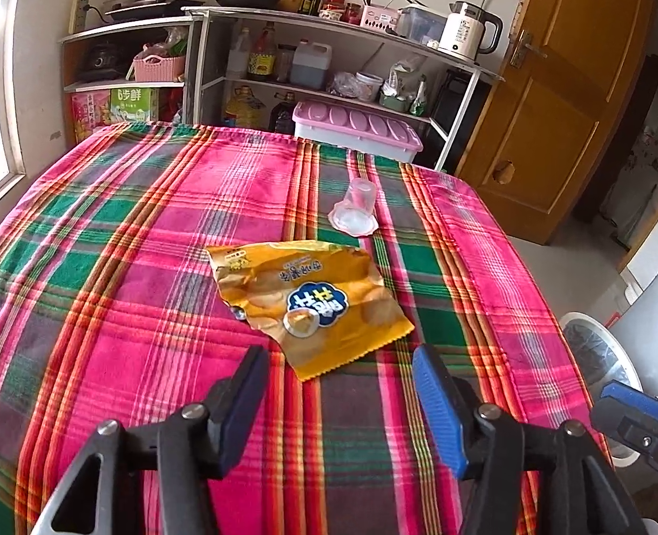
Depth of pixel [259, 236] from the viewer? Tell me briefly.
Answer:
The camera is separated from pixel [259, 236] by 24.6 cm.
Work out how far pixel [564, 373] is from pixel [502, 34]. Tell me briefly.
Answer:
The distance from pixel [564, 373] to pixel [502, 34] is 137.5 cm.
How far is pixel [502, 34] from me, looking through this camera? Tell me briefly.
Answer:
Pixel [502, 34] is at a depth of 86.6 cm.
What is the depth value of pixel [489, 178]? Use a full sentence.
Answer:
The distance between the camera and pixel [489, 178] comes out to 124.7 cm.
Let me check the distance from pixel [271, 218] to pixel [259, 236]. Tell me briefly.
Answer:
distance from pixel [271, 218] to pixel [259, 236] is roughly 2.7 cm
